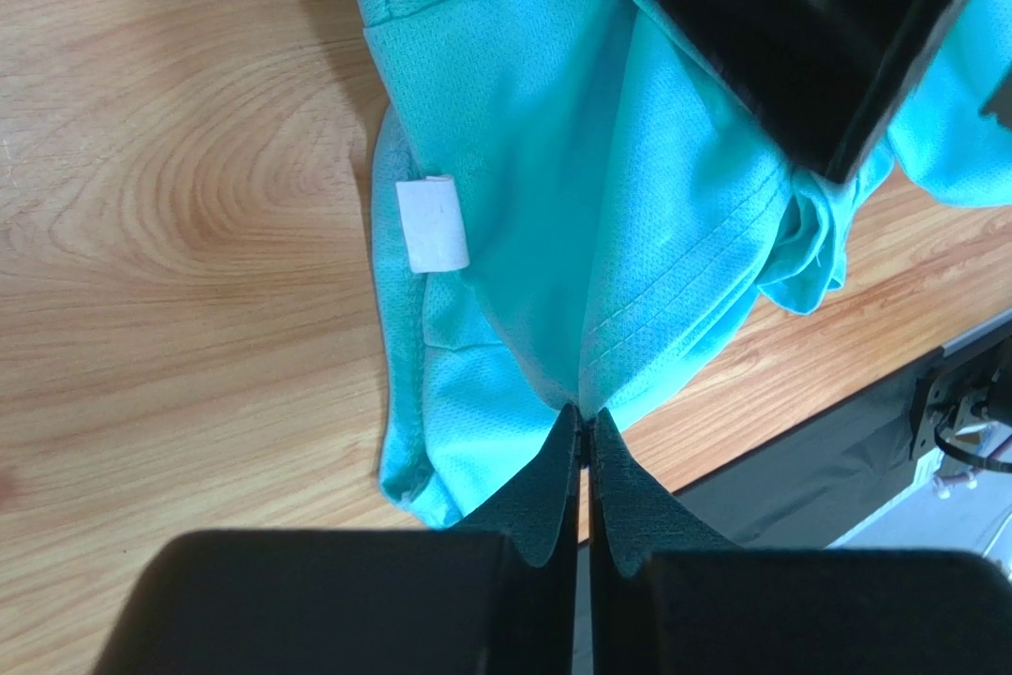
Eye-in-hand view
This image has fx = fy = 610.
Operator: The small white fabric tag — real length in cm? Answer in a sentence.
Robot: It's about 2.4 centimeters long.
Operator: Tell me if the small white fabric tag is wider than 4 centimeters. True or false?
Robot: false
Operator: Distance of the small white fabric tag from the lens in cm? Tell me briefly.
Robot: Maybe 15.3 centimeters.
